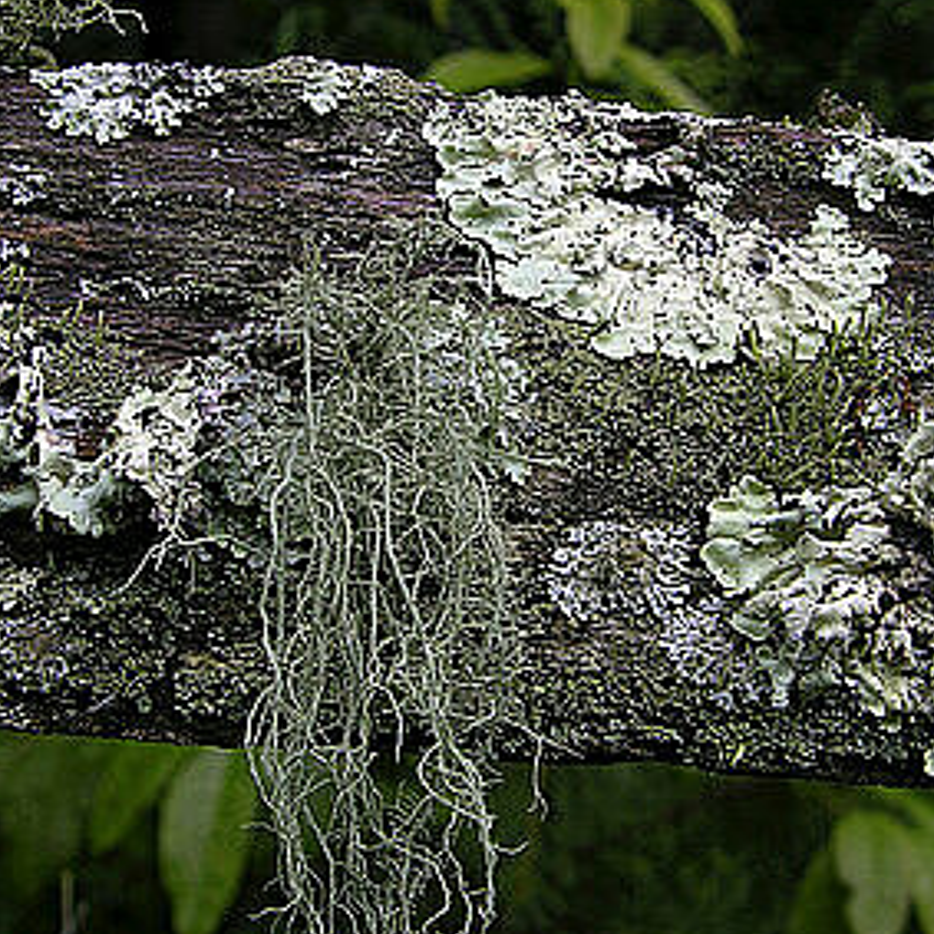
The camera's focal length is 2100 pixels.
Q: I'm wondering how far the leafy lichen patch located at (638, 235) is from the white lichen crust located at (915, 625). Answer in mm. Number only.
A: 101
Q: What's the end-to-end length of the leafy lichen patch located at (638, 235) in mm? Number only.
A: 99
